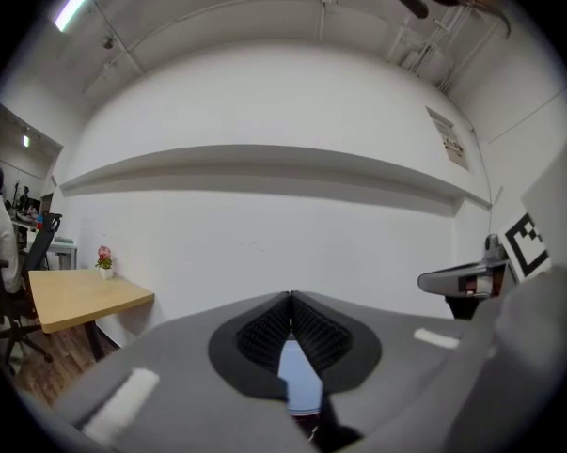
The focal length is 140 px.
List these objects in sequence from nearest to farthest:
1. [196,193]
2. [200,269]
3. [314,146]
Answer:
[314,146], [200,269], [196,193]

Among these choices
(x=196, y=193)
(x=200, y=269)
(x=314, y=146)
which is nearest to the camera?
(x=314, y=146)

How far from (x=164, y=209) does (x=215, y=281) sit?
0.514 metres

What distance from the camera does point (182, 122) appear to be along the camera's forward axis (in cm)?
56.7

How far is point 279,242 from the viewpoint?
0.634 m

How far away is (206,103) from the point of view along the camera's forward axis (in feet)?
1.920

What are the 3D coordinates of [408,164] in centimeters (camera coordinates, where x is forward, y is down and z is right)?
(53.0, -30.9, 62.2)

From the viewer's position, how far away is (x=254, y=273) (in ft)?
1.993

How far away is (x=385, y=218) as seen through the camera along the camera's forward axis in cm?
65.6

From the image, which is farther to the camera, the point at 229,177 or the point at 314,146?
the point at 229,177

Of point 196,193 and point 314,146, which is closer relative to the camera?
point 314,146

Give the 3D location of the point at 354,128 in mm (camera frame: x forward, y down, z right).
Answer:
(553, -470, 338)

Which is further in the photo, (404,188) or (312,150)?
(404,188)

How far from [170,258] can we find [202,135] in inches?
25.15

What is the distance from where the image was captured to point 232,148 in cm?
56.9

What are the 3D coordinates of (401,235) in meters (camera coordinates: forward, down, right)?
(0.640, 0.051, 0.646)

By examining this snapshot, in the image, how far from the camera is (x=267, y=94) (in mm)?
587

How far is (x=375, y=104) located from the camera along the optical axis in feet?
1.937

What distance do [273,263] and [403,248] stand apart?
0.699m

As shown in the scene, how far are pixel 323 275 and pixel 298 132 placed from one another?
643mm

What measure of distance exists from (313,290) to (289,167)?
613 millimetres

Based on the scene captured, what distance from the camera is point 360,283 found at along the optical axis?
59.9cm

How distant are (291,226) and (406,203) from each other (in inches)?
27.52
